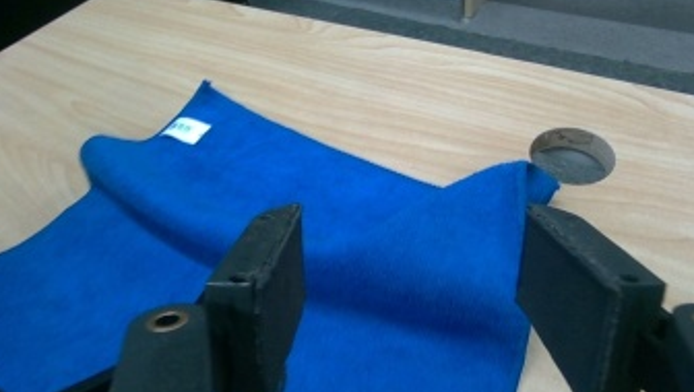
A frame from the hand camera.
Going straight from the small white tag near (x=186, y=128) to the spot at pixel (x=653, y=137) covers 320 millimeters.
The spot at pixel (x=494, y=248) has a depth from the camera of 203 millimeters.
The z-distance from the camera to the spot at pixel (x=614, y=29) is 1286 millimeters.
